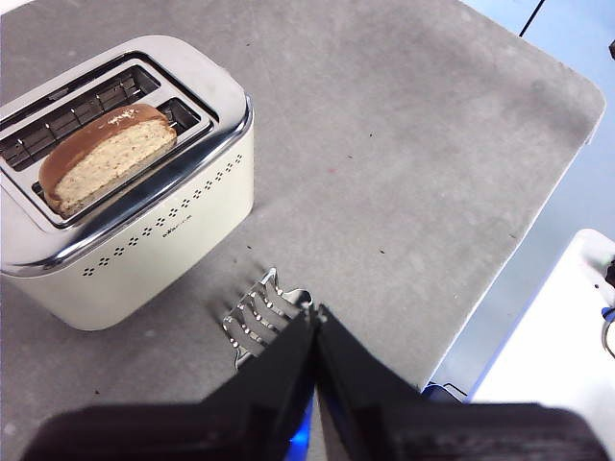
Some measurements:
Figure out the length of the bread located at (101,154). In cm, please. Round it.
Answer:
10 cm
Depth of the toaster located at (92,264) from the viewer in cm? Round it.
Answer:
34 cm
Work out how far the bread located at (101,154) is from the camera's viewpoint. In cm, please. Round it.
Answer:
31 cm
